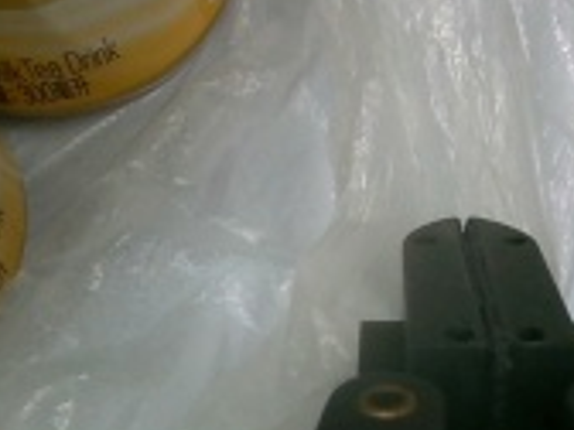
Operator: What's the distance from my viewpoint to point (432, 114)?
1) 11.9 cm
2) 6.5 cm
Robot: 1) 11.9 cm
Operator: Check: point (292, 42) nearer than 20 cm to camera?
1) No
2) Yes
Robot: 2) Yes
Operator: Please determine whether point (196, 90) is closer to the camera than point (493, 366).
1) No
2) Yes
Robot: 1) No
